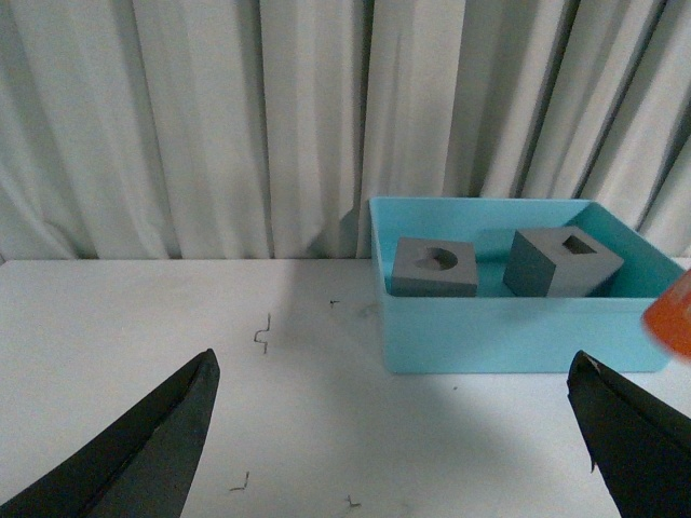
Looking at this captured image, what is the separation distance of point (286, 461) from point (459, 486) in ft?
0.47

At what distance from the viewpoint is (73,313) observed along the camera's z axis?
0.52 meters

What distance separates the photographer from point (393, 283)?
1.482 feet

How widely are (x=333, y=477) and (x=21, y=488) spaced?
24.6cm

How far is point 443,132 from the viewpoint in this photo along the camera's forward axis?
1.749ft

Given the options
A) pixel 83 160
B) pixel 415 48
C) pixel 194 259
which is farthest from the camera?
pixel 194 259

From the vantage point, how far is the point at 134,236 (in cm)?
59.7

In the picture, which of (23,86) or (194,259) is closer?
(23,86)

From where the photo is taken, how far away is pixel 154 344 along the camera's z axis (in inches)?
18.86

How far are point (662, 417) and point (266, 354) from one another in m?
0.42

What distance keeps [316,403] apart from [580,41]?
1.608ft

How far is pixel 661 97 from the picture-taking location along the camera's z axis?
0.52m

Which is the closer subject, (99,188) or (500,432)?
(500,432)

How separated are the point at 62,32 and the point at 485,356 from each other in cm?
55.1

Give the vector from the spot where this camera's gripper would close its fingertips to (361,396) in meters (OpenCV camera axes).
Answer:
(0.007, 0.107, 0.319)

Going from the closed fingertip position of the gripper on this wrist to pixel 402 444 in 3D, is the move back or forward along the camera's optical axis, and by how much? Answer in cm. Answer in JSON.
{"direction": "forward", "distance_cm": 27.5}

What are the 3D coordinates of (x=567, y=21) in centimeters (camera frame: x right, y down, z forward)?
(25.2, -27.7, 48.4)

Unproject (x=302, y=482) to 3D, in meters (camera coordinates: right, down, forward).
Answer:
(-0.034, 0.175, 0.344)

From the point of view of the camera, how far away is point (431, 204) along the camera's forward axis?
0.59 metres

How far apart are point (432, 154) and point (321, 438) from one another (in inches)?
14.39

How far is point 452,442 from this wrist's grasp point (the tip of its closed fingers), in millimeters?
318

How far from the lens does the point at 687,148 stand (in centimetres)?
56.5

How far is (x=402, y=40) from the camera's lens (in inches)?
18.09

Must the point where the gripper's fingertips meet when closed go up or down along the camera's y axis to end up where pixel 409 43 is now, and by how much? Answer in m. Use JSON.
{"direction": "up", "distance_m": 0.260}

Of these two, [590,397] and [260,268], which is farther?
[260,268]

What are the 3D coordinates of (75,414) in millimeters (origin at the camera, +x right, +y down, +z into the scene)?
(-252, 139, 397)

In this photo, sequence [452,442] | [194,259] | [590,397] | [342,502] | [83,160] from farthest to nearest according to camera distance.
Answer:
[194,259]
[83,160]
[452,442]
[342,502]
[590,397]
